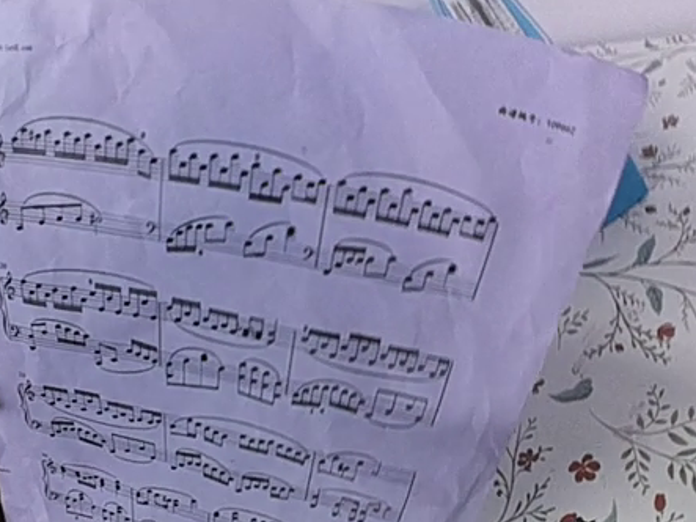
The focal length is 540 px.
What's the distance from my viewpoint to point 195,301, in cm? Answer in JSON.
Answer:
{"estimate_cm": 14.9}
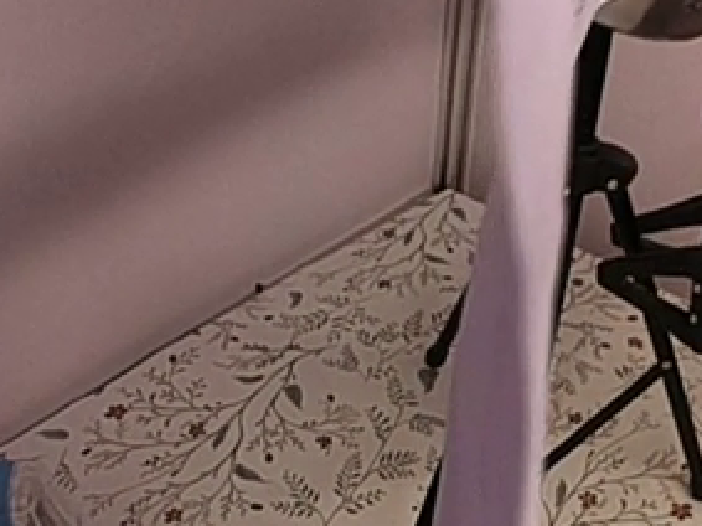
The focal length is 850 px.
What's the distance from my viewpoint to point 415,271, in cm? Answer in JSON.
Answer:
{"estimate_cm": 87.3}
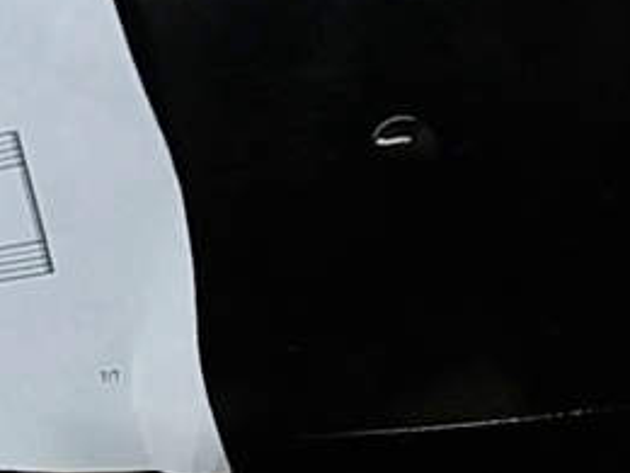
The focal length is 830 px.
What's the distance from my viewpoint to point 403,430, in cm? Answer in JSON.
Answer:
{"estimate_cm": 14.2}
